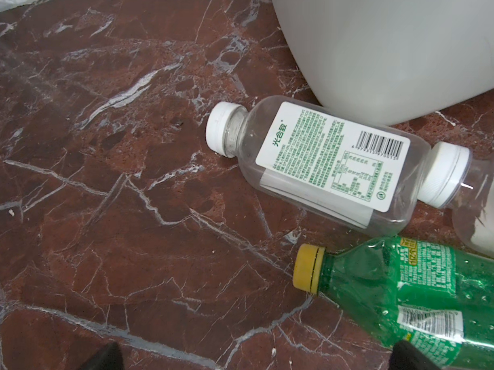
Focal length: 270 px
Query: If the image is rotated 180 degrees, which side of the yellow cap at 307,268 does the green bottle at 488,315 end up on: left or right?
Result: left
Query: If this image were mirrored top-to-bottom, would the green bottle at 488,315 then be to the right or left of the white-capped bottle at 345,169?
Result: right
Query: Would you need to subtract from the white-capped bottle at 345,169's x-coordinate to reach the centre's x?
Result: yes
Query: Reading the photo as a north-up map, which of the white-capped bottle at 345,169 or the yellow cap at 307,268 would you reach first when walking in from its northern edge?
Result: the white-capped bottle
